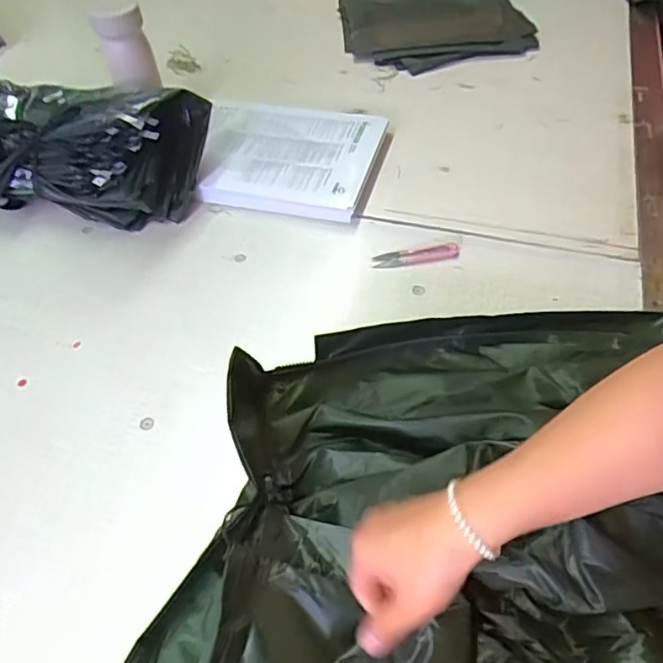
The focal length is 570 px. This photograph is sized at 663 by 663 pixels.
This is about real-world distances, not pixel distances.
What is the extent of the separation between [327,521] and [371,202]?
44.7 centimetres

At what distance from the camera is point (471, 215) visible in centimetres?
71.7

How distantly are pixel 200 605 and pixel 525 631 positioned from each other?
0.24 m

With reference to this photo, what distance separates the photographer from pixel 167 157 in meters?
0.72

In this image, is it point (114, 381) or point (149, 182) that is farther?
point (149, 182)

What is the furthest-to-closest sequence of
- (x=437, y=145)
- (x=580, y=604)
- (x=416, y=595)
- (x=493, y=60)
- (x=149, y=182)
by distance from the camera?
(x=493, y=60)
(x=437, y=145)
(x=149, y=182)
(x=580, y=604)
(x=416, y=595)

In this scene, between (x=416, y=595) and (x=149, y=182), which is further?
(x=149, y=182)

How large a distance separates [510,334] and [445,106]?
0.46m

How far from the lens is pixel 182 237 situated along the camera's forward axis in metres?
0.74

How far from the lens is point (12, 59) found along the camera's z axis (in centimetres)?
106.5

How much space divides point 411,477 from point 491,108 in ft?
2.09

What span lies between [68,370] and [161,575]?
0.26m

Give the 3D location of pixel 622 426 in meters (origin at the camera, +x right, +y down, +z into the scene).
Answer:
(0.165, 0.054, 0.322)

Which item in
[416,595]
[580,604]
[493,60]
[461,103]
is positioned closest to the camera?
[416,595]

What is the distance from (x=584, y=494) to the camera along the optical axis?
13.16 inches

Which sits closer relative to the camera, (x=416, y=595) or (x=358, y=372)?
(x=416, y=595)

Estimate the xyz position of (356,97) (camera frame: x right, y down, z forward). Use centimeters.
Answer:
(4.3, -40.7, 98.6)

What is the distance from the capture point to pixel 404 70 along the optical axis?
967mm

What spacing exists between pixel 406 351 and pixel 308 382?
0.356 ft

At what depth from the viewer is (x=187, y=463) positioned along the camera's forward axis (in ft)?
1.74

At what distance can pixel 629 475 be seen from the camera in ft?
1.08

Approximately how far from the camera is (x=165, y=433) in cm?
55.4

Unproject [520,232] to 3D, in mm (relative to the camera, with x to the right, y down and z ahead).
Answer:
(232, -121, 696)
